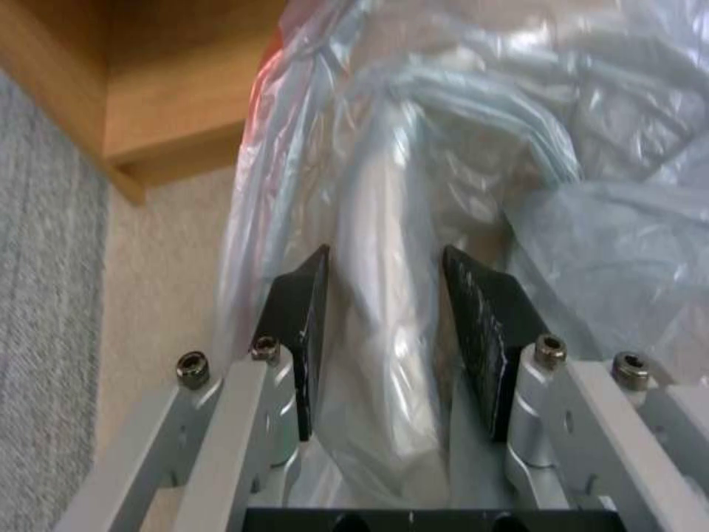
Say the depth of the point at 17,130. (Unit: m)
0.464 meters
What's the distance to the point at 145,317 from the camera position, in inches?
15.1 inches
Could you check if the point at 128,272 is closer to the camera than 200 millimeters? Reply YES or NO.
NO
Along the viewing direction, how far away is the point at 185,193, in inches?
16.6 inches
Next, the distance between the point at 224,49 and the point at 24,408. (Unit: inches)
13.7 inches
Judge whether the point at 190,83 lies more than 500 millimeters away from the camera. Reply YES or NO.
NO
